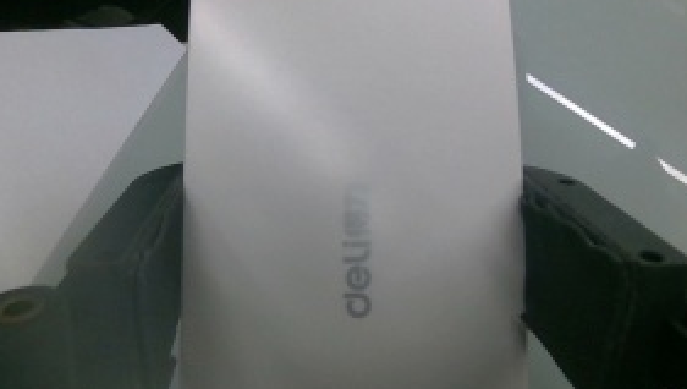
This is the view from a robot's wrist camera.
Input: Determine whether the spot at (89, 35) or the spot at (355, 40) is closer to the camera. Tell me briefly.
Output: Closer: the spot at (355, 40)
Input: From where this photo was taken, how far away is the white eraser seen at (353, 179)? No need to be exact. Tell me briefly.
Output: Depth: 9cm.
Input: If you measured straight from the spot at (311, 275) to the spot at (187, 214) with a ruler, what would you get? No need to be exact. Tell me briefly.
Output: Roughly 2cm.
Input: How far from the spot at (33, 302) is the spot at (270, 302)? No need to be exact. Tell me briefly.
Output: Straight line: 4cm.
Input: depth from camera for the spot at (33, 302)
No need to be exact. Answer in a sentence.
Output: The camera is 6cm from the spot at (33, 302).
